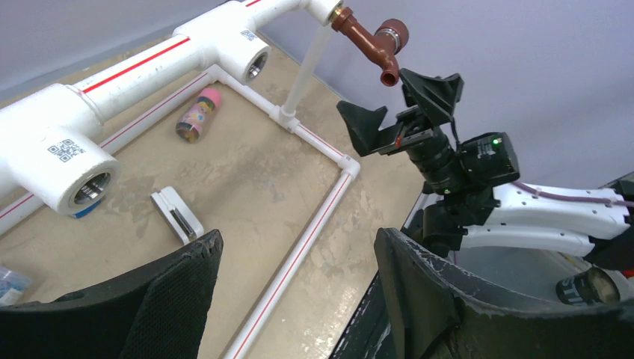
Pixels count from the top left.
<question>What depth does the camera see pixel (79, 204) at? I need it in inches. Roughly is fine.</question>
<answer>7 inches</answer>
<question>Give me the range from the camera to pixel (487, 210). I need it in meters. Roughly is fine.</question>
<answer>0.47 meters</answer>
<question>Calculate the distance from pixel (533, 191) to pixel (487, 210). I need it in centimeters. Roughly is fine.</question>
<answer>8 centimeters</answer>
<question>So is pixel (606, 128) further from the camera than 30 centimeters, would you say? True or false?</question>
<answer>true</answer>
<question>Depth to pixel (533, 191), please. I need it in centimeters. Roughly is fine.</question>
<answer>47 centimeters</answer>
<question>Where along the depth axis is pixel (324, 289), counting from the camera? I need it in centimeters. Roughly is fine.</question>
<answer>58 centimeters</answer>
